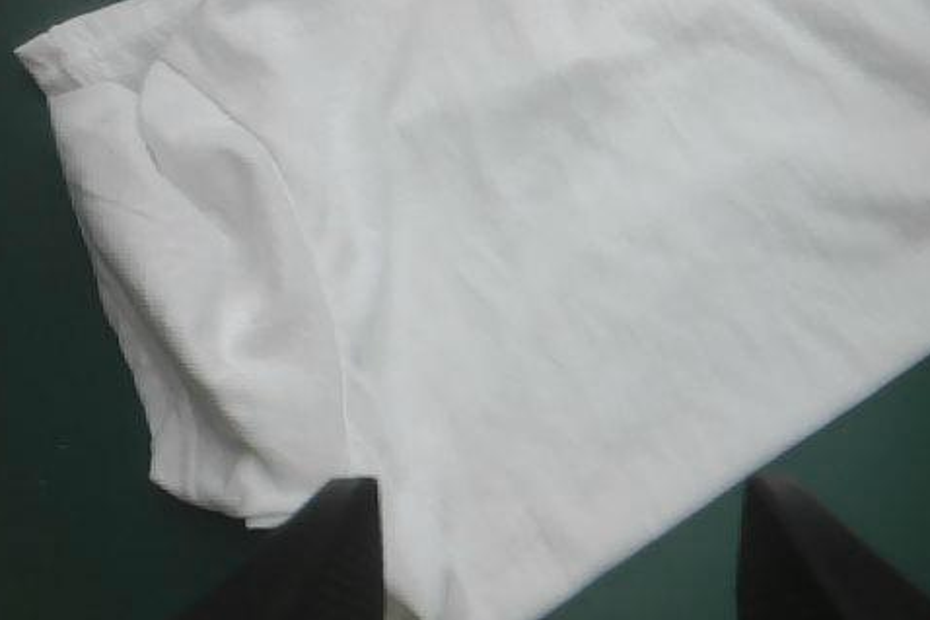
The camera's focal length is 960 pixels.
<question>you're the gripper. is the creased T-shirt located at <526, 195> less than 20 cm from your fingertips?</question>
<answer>no</answer>
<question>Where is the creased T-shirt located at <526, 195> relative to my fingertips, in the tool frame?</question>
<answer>1.3 cm to the left, then 2.9 cm down, then 27.7 cm forward</answer>
